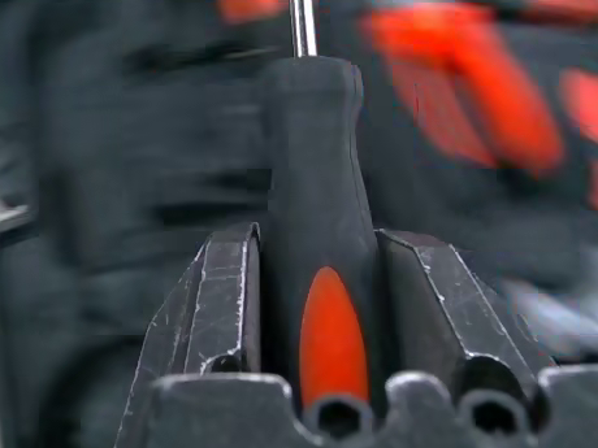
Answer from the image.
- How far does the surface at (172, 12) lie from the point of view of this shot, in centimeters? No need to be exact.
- 22 centimeters.
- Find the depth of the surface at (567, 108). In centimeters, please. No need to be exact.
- 22 centimeters.
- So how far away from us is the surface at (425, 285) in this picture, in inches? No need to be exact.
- 3 inches.
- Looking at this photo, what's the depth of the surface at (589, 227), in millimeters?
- 193 millimeters.
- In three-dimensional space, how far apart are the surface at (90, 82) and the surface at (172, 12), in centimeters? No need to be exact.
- 5 centimeters.
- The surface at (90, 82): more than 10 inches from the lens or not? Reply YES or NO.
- NO.
